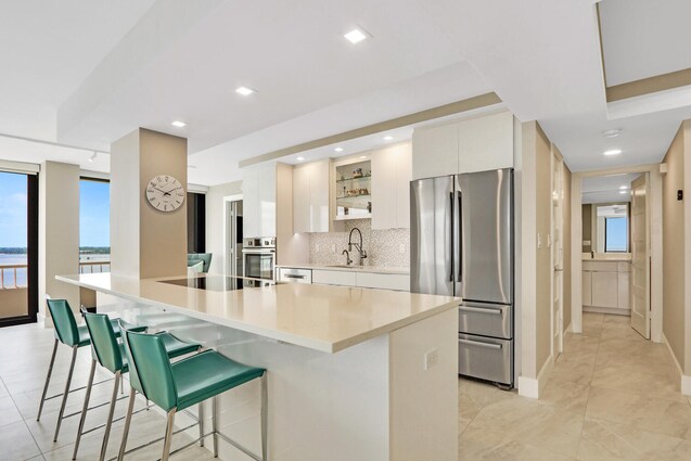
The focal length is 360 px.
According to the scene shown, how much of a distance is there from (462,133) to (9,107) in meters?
4.15

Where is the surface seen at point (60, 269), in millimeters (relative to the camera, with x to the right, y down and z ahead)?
(-4265, 583, 5437)

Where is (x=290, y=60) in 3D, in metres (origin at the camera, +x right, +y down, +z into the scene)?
(-0.30, -0.92, 1.96)

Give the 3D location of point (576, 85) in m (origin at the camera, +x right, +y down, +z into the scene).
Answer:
(1.41, -0.89, 2.21)

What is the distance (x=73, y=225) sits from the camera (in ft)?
18.2

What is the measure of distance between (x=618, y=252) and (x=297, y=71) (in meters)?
7.29

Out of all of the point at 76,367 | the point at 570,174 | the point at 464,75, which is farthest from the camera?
the point at 570,174

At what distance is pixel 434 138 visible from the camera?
344cm

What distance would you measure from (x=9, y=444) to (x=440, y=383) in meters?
2.73

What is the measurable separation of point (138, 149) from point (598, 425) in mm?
4114

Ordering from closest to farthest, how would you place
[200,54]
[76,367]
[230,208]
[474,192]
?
[200,54] < [474,192] < [76,367] < [230,208]

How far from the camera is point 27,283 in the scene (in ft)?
18.4

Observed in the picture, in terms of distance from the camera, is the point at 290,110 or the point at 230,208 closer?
the point at 290,110

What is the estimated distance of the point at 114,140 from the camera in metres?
3.46

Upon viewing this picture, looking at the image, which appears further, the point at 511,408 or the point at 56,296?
the point at 56,296

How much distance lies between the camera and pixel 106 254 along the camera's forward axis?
636cm

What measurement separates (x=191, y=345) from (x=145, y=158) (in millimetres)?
1839

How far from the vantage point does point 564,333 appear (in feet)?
15.3

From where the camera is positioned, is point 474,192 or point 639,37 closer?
point 639,37

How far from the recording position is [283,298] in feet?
6.35

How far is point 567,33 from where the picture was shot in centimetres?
163

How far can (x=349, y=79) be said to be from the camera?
86.5 inches

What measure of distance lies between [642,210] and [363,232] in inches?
139
